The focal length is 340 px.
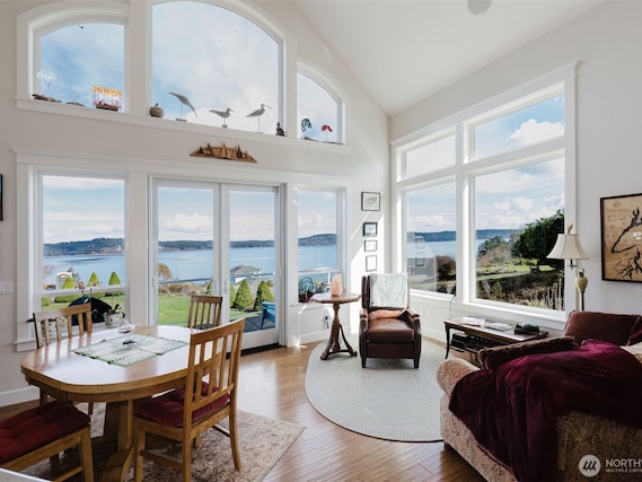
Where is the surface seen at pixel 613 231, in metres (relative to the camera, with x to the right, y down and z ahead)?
(2.62, -0.08, 3.02)

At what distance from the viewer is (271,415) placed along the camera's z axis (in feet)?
9.33

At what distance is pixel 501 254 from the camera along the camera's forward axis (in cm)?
420

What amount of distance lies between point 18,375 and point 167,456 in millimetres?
2055

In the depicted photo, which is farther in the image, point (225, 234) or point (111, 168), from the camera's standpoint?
point (225, 234)

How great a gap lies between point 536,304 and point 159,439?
154 inches

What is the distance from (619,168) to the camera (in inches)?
118

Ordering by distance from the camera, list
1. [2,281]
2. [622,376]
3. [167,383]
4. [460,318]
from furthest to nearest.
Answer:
[460,318]
[2,281]
[167,383]
[622,376]

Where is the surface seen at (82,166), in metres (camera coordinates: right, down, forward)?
(-2.44, -0.76, 3.46)

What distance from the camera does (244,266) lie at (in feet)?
14.9

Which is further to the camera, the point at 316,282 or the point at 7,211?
the point at 316,282

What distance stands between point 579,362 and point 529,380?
0.85 feet

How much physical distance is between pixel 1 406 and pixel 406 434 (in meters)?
3.65

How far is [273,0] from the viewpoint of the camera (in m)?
4.60

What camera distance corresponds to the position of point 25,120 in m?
3.23

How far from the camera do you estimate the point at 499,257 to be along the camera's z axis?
4222mm

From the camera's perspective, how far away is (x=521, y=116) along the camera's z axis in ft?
12.9

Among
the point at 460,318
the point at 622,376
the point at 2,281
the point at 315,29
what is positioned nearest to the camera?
the point at 622,376

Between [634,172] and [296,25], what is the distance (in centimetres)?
437

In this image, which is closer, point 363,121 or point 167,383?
point 167,383

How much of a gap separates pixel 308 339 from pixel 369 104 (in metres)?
3.84

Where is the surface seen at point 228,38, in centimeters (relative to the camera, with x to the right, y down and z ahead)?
(-122, -265, 444)

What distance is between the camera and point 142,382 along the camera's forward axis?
1.83m
